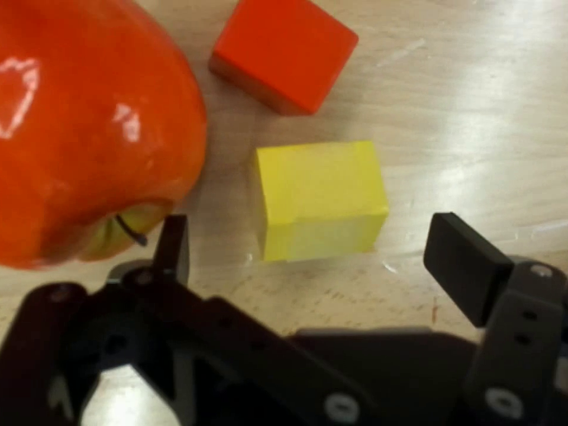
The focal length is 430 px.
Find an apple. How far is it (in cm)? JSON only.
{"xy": [43, 135], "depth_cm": 9.2}
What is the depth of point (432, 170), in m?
0.182
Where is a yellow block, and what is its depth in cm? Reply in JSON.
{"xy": [321, 192], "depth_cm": 13.8}
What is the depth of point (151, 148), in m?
0.107
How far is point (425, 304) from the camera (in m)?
0.194
